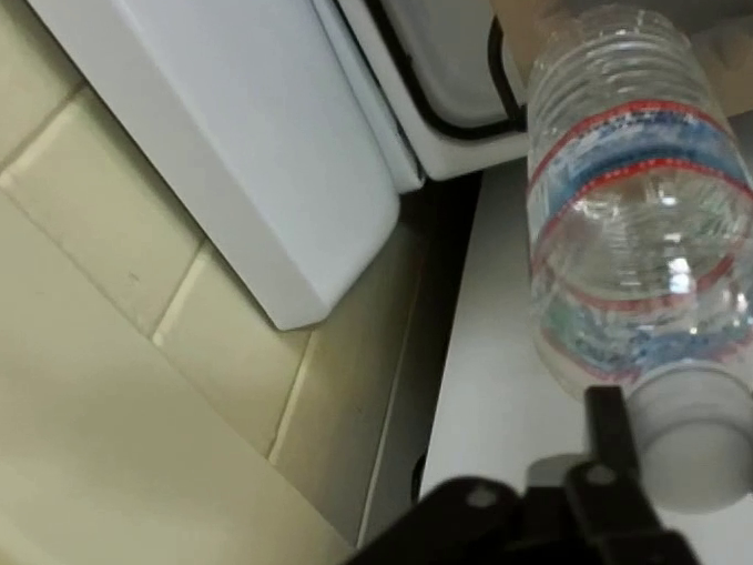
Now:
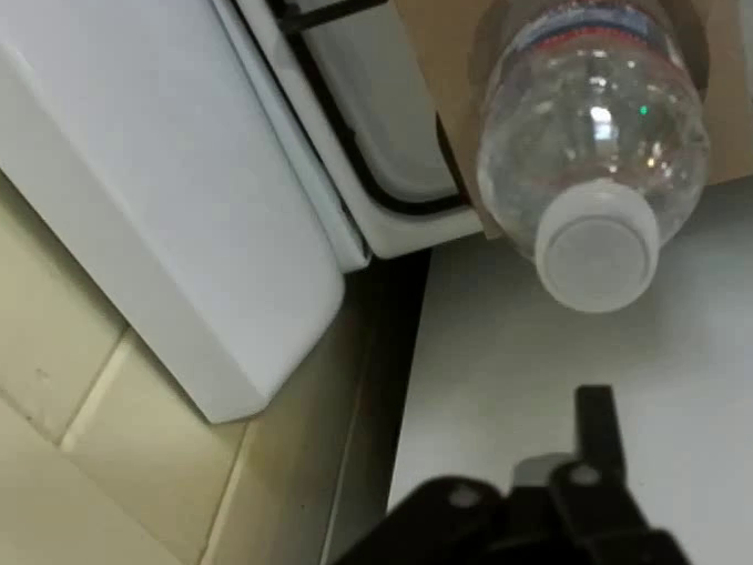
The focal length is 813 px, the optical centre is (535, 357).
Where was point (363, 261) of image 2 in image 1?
[417, 182]
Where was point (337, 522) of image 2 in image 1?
[391, 424]
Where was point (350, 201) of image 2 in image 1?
[406, 125]
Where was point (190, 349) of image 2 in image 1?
[261, 259]
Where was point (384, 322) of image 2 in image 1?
[435, 243]
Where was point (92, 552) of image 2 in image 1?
[182, 433]
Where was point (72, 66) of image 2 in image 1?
out of view
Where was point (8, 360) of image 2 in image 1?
[106, 263]
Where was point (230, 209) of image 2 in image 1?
[296, 130]
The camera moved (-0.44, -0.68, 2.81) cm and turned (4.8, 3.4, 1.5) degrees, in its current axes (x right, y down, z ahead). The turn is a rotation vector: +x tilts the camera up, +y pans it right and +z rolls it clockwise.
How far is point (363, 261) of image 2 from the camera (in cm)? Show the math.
Match in image 1: (417, 182)
Lens distortion: small
Corrected for the turn = (417, 182) rotated by (-4.8, -3.4, -1.5) degrees = (366, 254)
Disparity in y = 254 - 261 = -7 px, too small to triangulate
Depth ≈ 43.9 cm
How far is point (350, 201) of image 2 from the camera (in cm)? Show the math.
Match in image 1: (406, 125)
Lens distortion: small
Corrected for the turn = (406, 125) rotated by (-4.8, -3.4, -1.5) degrees = (354, 199)
Disparity in x = 354 - 350 = 4 px, too small to triangulate
Depth ≈ 41.8 cm
